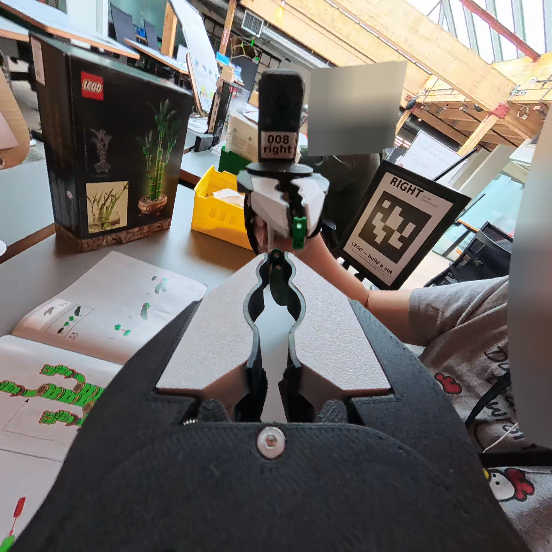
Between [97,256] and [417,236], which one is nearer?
[97,256]

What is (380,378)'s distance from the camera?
0.217 feet

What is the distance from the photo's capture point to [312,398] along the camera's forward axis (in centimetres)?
7.2

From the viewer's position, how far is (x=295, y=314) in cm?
10.3

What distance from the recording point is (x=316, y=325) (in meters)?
0.08

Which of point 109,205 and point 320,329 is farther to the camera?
point 109,205

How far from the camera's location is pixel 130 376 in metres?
0.07

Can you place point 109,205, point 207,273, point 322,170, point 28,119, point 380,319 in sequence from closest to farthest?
point 109,205
point 380,319
point 207,273
point 322,170
point 28,119

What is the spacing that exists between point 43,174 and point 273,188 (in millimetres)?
585

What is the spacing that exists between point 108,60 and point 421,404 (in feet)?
1.61

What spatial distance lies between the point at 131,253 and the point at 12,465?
1.041ft

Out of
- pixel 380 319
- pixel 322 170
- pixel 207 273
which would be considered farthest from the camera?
pixel 322 170

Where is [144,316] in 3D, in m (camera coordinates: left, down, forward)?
(0.195, 0.061, 0.355)

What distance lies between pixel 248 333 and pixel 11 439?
11.31 inches

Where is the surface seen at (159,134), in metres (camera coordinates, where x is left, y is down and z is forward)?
(0.192, -0.232, 0.394)

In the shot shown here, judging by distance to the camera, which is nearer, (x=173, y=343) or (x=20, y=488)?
(x=173, y=343)

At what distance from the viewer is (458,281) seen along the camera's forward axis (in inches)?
67.92

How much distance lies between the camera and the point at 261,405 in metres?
0.33

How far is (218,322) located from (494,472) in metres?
0.41

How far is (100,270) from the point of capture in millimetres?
386

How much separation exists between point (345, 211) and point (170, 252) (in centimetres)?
87.3

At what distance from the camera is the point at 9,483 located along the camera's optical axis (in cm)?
19.4

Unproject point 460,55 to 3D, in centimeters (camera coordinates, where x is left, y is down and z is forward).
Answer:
(-365.4, -436.7, 469.0)
